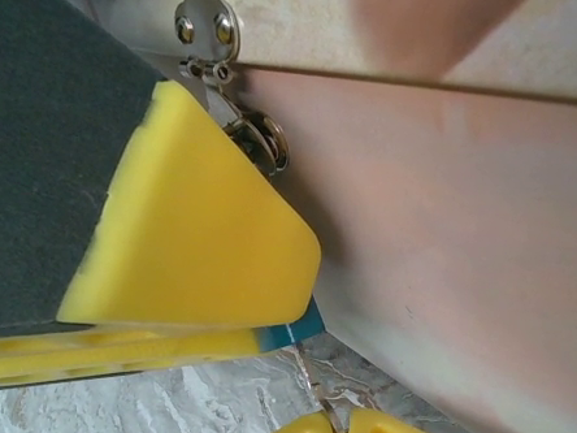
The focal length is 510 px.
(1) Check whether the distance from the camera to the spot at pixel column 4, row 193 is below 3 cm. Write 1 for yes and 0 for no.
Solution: 0
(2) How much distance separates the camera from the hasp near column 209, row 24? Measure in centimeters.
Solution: Maybe 9.9 cm.
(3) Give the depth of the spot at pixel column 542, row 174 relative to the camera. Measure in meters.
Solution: 0.058 m.
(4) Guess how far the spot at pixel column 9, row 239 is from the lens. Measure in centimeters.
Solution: I'd say 6.1 cm.
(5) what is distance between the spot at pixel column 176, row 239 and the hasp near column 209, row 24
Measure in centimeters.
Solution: Looks like 5.0 cm.
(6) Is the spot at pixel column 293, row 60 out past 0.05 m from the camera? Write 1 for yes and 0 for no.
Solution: 1
